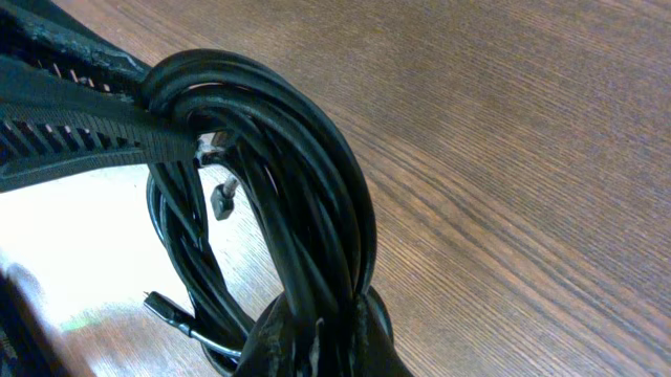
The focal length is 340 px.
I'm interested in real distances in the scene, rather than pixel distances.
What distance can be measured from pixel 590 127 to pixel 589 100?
0.016 metres

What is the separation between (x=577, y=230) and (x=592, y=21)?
0.399 ft

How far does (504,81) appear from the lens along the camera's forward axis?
20.9 cm

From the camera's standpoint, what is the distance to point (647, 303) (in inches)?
6.63

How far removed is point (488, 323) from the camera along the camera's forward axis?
19.4 centimetres

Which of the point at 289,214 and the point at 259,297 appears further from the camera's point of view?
the point at 259,297

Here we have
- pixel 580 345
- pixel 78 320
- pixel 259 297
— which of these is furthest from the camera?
pixel 78 320

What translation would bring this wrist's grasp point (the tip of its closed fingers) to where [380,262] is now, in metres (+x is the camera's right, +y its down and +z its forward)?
(0.031, 0.014, 0.127)

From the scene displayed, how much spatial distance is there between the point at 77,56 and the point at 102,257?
11.55 inches

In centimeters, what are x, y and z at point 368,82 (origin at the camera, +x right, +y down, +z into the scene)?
(2.6, -7.5, 24.3)

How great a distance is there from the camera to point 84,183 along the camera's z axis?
1.147 feet

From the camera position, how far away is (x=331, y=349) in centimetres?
8.3

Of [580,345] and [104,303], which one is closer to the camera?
[580,345]

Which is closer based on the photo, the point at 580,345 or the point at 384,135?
the point at 580,345

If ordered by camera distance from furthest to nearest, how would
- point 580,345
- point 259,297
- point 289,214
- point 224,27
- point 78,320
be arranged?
point 78,320
point 224,27
point 259,297
point 580,345
point 289,214

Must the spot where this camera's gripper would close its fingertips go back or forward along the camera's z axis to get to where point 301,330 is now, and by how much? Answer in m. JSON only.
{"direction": "back", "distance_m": 0.019}

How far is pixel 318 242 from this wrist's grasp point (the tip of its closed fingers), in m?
0.020

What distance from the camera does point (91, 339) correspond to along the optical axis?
314 millimetres

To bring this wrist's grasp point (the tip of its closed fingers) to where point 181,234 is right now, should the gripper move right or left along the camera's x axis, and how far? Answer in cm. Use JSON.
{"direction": "left", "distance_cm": 6.0}

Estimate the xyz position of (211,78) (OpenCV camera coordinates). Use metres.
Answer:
(-0.034, -0.031, 0.096)

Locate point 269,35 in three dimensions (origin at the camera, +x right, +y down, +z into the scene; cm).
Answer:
(-5.2, -12.8, 28.4)

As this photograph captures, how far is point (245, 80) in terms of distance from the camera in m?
0.094

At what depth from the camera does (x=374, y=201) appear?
0.229 m

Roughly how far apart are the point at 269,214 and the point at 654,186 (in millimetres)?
200

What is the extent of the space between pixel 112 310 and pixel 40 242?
0.454 ft

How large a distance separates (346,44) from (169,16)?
0.661 feet

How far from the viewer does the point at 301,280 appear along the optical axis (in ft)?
0.285
